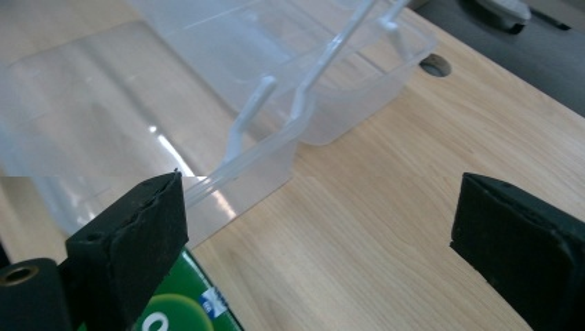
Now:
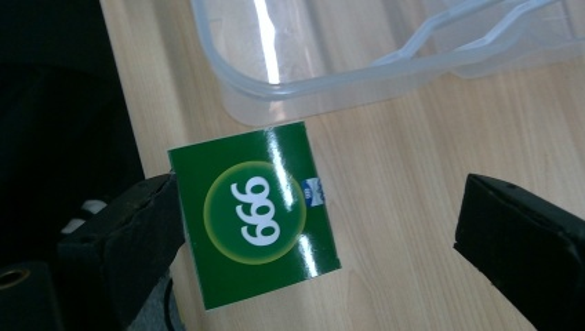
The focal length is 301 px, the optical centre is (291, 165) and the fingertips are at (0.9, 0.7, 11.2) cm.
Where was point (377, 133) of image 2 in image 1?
[285, 217]
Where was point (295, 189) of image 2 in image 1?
[194, 308]
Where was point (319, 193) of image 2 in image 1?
[220, 301]
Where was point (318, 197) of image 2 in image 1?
[219, 306]
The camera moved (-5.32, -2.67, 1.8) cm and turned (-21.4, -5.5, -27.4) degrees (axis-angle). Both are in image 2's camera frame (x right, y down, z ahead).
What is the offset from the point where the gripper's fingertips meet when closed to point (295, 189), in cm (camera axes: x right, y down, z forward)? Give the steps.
Same point in image 1: (194, 308)
Lens distortion: small
Without the rotation = (194, 308) rotated by (21.4, 5.5, 27.4) degrees = (206, 141)
Shift in x = 206 - 295 = -89 px
Pixels from centre = 206 - 291 = -85 px
Depth = (focal length * move right - pixels from centre * move ahead) / shift = (301 * (-5.32) - (-85) * 1.8) / (-89) = (-1601.32 - (-153)) / (-89) = -1448.32 / (-89) = 16.3 cm
Right of the camera = (x - centre x) * depth / focal length = (295 - 291) * 16.3 / 301 = 0.2 cm
Down from the camera = (y - centre y) * depth / focal length = (189 - 165) * 16.3 / 301 = 1.3 cm
Offset = (right, down, depth) - fingertips = (0.2, 1.3, 16.3) - (0.9, 0.7, 11.2) = (-0.7, 0.6, 5.1) cm
Would the fingertips close on that exact spot? no
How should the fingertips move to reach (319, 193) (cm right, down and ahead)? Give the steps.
Same point in image 1: (220, 301)
Lens distortion: small
Without the rotation = (220, 301) rotated by (21.4, 5.5, 27.4) degrees = (229, 147)
Shift in x = 229 - 319 = -90 px
Pixels from centre = 229 - 291 = -62 px
Depth = (focal length * move right - pixels from centre * move ahead) / shift = (301 * (-5.32) - (-62) * 1.8) / (-90) = (-1601.32 - (-111.6)) / (-90) = -1489.72 / (-90) = 16.6 cm
Right of the camera = (x - centre x) * depth / focal length = (319 - 291) * 16.6 / 301 = 1.5 cm
Down from the camera = (y - centre y) * depth / focal length = (193 - 165) * 16.6 / 301 = 1.5 cm
Offset = (right, down, depth) - fingertips = (1.5, 1.5, 16.6) - (0.9, 0.7, 11.2) = (0.6, 0.8, 5.4) cm
Would the fingertips close on that exact spot? no
